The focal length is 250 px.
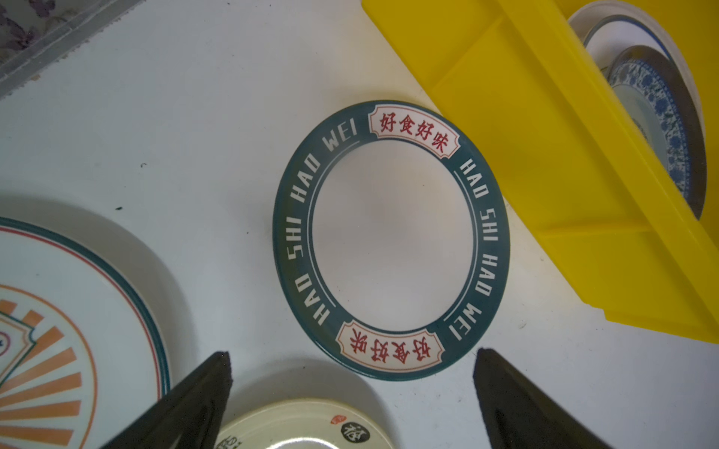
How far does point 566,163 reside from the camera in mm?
169

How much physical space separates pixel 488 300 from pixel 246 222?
18.4 centimetres

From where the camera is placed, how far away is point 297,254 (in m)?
0.158

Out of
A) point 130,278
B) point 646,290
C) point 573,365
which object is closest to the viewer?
point 130,278

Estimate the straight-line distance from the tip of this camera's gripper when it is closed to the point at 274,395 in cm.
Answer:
9.2

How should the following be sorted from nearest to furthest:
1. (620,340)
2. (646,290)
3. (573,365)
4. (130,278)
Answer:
(130,278), (646,290), (573,365), (620,340)

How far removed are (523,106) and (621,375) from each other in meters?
0.271

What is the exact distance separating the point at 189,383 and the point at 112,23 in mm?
202

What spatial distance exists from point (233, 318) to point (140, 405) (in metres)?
0.056

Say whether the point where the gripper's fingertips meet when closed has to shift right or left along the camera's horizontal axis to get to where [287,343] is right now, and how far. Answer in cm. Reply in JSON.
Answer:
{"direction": "left", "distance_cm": 4.2}

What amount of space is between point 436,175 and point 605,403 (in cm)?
25.8

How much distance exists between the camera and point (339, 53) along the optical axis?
0.644 feet

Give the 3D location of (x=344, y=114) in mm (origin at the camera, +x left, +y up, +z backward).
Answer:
(7, 69, -173)

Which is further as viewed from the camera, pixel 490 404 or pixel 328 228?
pixel 328 228

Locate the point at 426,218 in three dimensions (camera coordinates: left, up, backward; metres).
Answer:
(-0.057, 0.002, -0.199)

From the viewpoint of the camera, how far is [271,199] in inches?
6.64

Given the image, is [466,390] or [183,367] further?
[466,390]

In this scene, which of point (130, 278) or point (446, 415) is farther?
point (446, 415)

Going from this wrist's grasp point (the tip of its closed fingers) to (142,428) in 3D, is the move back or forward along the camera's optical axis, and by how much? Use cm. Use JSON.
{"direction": "back", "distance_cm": 3.3}

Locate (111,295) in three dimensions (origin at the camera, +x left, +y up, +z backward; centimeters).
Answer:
(12.2, -3.5, -12.6)

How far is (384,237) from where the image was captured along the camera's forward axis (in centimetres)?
18.7

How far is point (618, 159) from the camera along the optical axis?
0.142m

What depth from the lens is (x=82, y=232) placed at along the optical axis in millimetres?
135

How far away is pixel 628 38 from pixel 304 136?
0.906 ft

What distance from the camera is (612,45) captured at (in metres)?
0.203

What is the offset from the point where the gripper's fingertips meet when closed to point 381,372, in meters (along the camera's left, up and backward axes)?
(-0.018, -0.039, -0.066)

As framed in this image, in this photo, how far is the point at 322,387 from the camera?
16.4 centimetres
